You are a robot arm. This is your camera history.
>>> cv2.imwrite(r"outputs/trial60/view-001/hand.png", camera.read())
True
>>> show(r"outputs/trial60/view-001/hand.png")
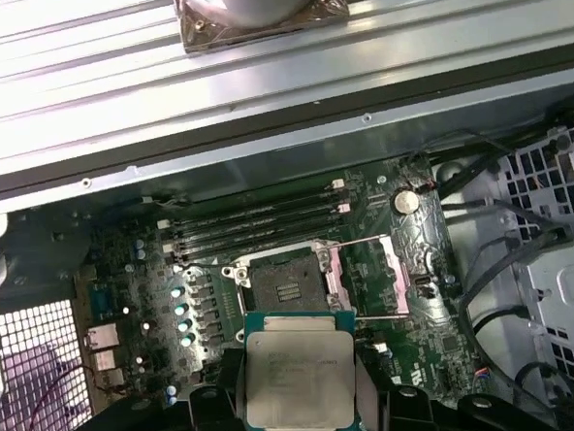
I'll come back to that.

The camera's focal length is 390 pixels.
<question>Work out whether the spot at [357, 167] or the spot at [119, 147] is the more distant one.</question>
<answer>spot at [357, 167]</answer>
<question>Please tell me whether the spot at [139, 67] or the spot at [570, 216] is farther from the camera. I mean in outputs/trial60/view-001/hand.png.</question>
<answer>spot at [139, 67]</answer>
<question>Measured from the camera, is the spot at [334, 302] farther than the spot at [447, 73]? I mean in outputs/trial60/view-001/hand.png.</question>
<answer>Yes.</answer>
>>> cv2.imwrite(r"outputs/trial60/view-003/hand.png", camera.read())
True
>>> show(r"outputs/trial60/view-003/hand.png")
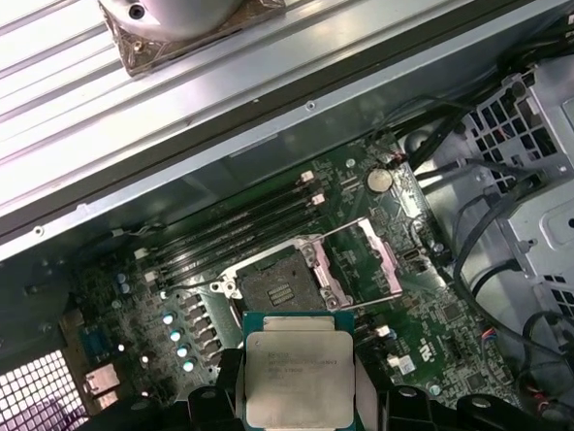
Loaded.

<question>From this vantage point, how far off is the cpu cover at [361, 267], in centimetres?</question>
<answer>32.0</answer>
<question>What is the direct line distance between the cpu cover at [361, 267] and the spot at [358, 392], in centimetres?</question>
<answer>18.1</answer>
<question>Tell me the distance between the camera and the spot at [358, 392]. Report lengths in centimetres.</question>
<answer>14.4</answer>
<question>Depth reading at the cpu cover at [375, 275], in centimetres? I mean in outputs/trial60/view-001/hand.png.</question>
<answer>32.6</answer>
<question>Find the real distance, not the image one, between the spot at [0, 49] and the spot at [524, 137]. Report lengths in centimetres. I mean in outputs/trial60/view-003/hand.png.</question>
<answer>46.3</answer>
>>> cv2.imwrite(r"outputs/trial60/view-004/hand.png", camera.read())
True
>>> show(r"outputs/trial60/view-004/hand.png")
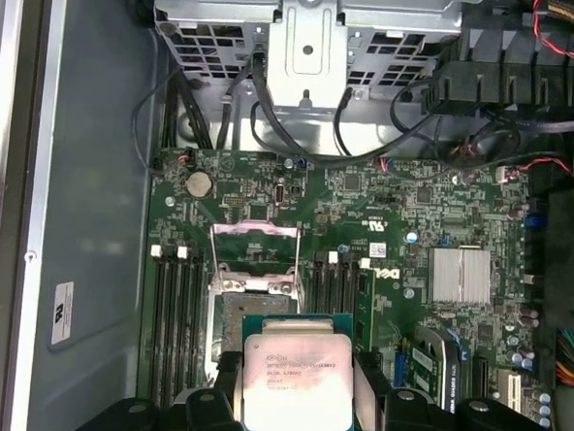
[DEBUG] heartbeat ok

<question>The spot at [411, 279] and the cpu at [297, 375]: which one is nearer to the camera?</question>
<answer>cpu at [297, 375]</answer>
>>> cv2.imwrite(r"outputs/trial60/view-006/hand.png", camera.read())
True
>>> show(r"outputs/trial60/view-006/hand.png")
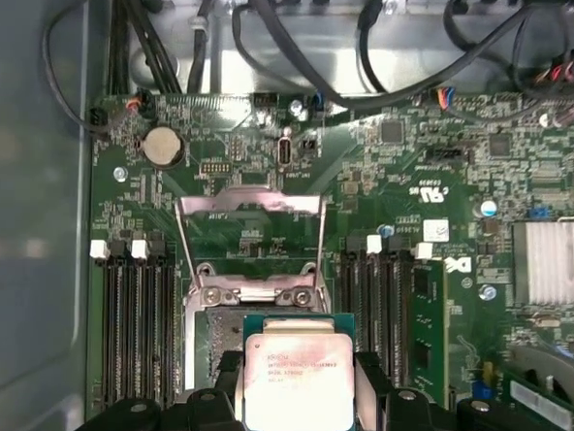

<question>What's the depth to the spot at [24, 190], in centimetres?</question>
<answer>15.4</answer>
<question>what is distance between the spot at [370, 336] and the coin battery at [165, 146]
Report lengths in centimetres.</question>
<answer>14.5</answer>
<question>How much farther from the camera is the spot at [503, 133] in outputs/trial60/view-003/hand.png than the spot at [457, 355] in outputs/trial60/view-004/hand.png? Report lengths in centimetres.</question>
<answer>5.7</answer>
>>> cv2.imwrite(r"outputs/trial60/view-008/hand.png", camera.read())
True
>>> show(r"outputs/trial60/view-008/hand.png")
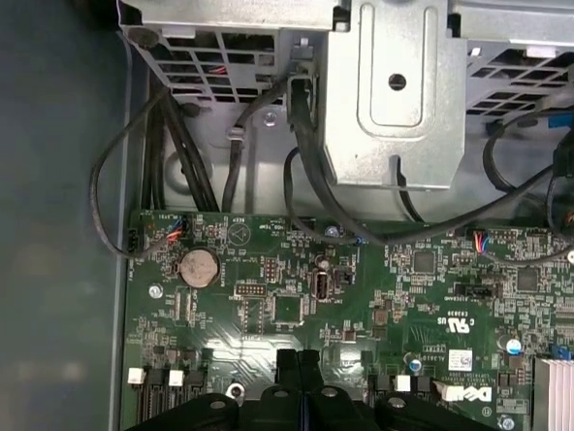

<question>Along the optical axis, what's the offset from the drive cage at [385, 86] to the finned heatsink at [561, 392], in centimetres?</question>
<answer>7.3</answer>
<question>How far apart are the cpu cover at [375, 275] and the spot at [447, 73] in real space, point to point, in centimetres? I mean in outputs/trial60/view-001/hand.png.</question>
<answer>18.4</answer>
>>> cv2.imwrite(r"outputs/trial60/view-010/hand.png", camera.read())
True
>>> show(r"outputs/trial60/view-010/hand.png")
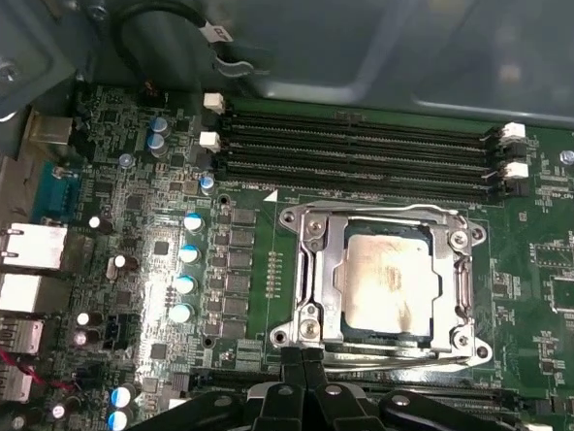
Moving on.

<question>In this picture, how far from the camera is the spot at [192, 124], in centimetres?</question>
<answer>19.6</answer>
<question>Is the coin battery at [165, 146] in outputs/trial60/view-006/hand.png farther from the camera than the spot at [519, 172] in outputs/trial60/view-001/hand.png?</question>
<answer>No.</answer>
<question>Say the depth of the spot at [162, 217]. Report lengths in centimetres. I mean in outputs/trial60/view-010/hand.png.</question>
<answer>18.3</answer>
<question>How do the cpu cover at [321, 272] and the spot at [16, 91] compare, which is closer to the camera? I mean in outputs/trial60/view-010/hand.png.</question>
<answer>spot at [16, 91]</answer>
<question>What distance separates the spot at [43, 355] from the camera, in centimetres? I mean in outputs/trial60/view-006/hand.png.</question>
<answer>16.6</answer>
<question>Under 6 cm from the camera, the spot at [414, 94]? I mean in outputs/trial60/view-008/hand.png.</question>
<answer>No.</answer>
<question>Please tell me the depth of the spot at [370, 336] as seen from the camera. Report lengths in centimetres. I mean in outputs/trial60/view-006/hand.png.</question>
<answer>19.9</answer>
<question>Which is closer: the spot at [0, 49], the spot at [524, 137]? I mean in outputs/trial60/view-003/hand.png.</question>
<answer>spot at [524, 137]</answer>
